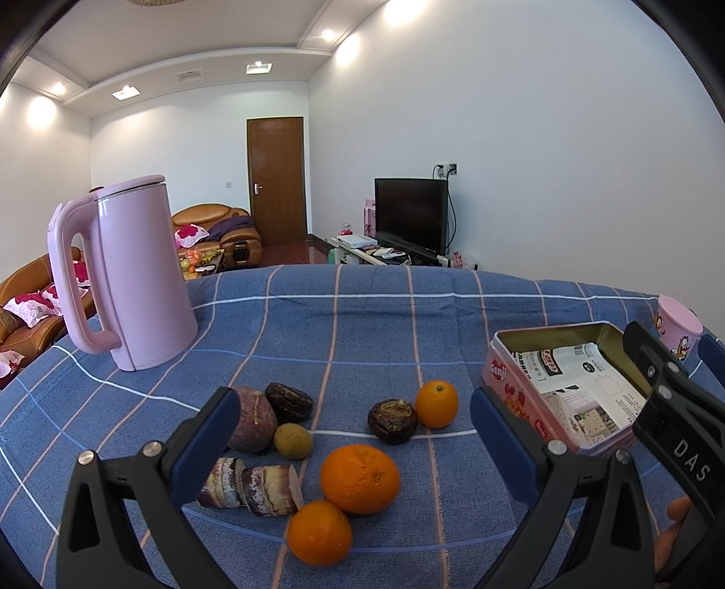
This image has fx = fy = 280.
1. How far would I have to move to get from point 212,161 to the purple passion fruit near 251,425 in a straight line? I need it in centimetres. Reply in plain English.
Straight-line distance, point 212,161 to the purple passion fruit near 251,425: 432.8 cm.
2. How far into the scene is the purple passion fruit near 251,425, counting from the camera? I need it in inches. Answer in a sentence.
In this image, the depth of the purple passion fruit near 251,425 is roughly 6.3 in.
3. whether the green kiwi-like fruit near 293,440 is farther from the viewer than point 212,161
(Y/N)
N
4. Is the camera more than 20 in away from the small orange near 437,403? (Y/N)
N
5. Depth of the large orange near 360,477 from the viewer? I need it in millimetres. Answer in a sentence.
Seen from the camera, the large orange near 360,477 lies at a depth of 126 mm.
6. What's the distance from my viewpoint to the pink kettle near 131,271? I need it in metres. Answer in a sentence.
Seen from the camera, the pink kettle near 131,271 lies at a depth of 0.222 m.
